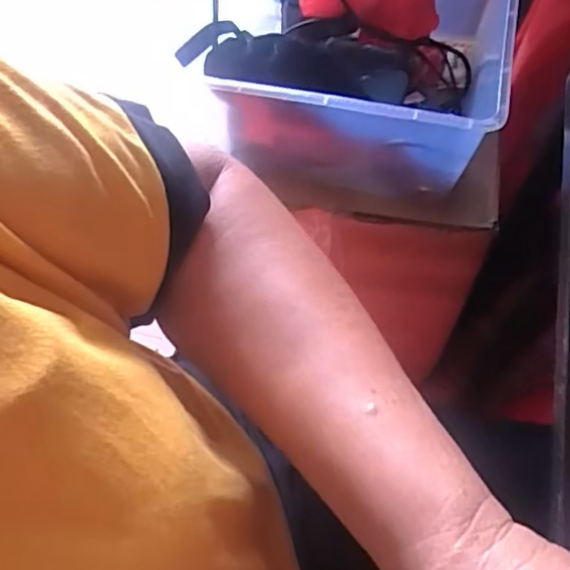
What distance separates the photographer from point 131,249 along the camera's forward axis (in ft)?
0.798

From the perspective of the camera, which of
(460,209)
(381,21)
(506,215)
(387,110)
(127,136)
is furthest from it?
(506,215)

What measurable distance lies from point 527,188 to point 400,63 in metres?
0.299

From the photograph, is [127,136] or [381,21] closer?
[127,136]

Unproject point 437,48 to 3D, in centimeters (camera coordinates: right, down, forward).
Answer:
(17.9, -28.1, 70.1)

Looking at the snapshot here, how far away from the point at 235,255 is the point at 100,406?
115 millimetres

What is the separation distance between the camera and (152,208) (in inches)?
10.07

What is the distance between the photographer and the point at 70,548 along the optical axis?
15.7 centimetres

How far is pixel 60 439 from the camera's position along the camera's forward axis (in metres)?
0.159

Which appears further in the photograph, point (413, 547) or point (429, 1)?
point (429, 1)

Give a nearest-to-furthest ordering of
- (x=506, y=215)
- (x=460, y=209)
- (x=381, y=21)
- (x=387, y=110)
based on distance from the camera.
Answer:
(x=387, y=110)
(x=460, y=209)
(x=381, y=21)
(x=506, y=215)

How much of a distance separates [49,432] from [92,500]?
2.2cm

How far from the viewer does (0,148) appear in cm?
18.9

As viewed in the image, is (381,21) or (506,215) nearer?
(381,21)

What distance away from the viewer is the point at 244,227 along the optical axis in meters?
0.282

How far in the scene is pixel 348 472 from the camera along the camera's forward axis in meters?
0.219

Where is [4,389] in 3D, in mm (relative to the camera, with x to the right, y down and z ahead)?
(-70, 26, 151)

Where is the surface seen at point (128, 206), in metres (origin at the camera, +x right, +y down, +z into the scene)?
(-0.063, -0.032, 0.242)

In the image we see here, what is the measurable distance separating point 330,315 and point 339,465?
0.205 ft

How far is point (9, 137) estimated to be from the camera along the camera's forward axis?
7.61 inches

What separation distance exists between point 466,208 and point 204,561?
49.4 centimetres

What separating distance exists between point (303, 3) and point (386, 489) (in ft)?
2.056

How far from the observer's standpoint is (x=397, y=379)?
0.240m
